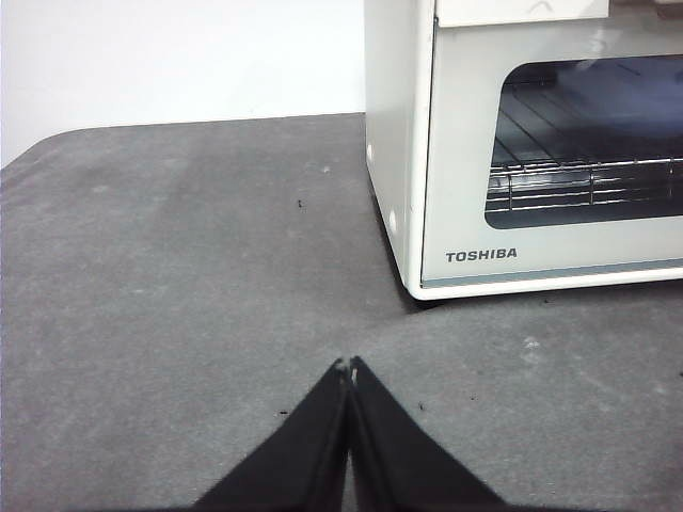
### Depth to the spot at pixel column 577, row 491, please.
21.4 centimeters.

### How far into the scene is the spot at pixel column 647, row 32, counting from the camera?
21.6 centimeters.

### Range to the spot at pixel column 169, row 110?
65.9 centimeters.

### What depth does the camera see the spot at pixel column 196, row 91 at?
64.9 centimeters.

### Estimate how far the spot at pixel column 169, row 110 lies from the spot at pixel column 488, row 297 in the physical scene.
52.4 centimeters.

